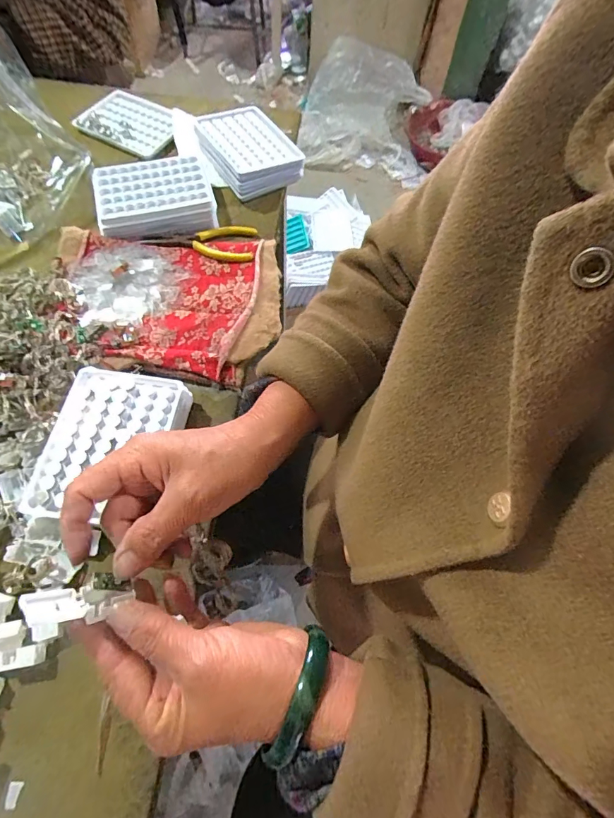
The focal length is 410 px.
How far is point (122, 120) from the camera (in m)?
0.549
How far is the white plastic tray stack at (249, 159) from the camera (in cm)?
53.1
